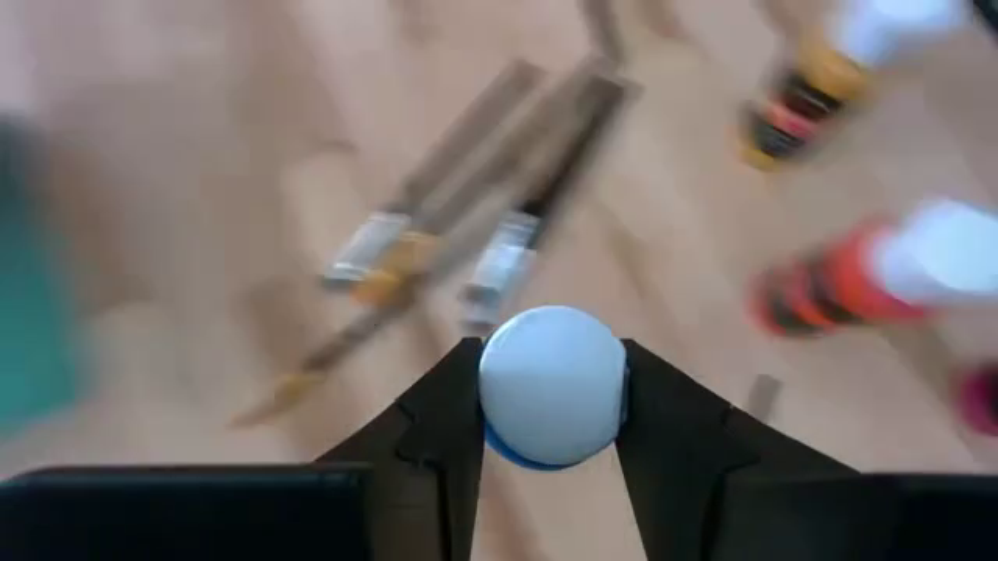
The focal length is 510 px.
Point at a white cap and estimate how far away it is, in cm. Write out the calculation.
Position in the image: (933, 259)
Edge pixels: (933, 201), (933, 303)
Span in pixels = 303 − 201 = 102 px
True span ≈ 3.0 cm
Depth = focal length × true span / span in pixels = 510 × 3.0 / 102 = 15.0 cm
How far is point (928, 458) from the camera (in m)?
0.221
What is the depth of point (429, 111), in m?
0.266
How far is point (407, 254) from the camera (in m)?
0.250
